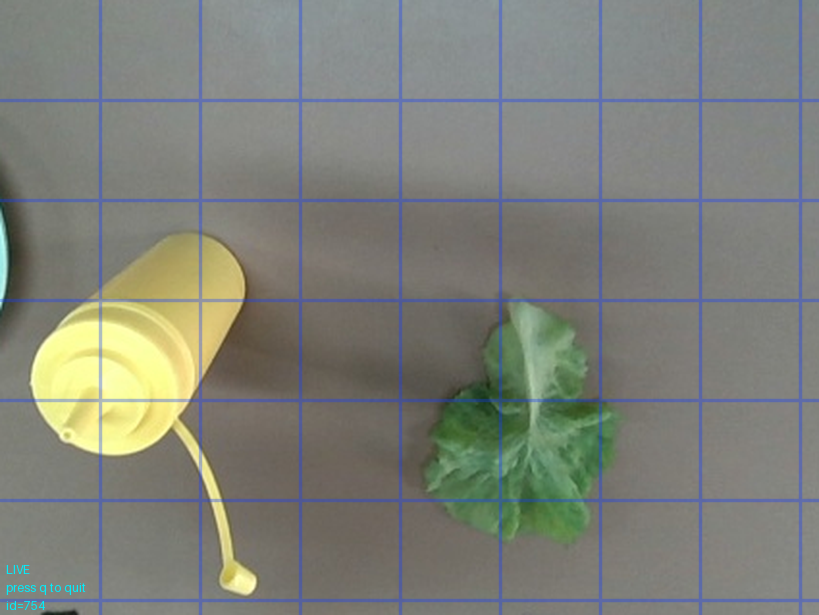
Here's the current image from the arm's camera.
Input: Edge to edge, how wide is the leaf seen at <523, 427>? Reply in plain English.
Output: About 108 millimeters, judging by the image.
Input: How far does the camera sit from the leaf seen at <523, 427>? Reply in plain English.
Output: I'd estimate 463 millimeters.
